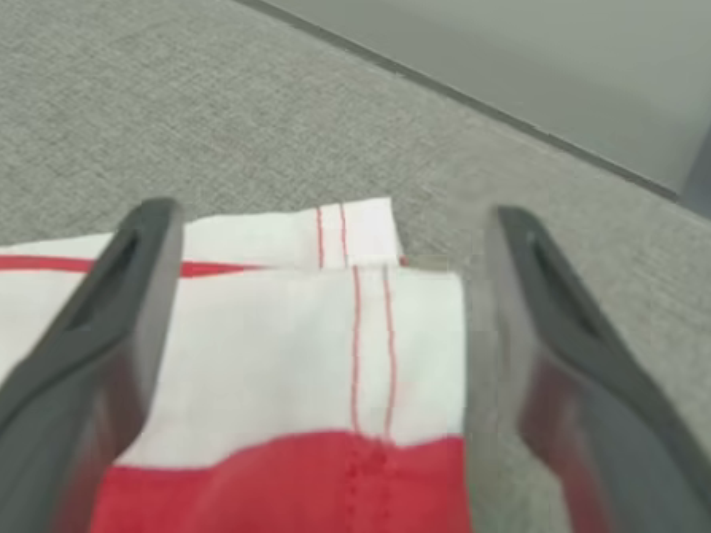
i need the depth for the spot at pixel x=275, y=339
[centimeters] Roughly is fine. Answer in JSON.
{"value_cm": 17}
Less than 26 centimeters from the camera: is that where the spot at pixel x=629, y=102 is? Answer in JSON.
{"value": false}
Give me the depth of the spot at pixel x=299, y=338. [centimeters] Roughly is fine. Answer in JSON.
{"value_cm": 17}
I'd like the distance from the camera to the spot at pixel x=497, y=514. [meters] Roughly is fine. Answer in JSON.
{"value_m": 0.16}
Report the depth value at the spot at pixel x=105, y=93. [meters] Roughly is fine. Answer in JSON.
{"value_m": 0.23}
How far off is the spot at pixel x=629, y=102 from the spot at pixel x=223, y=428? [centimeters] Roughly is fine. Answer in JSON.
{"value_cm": 39}
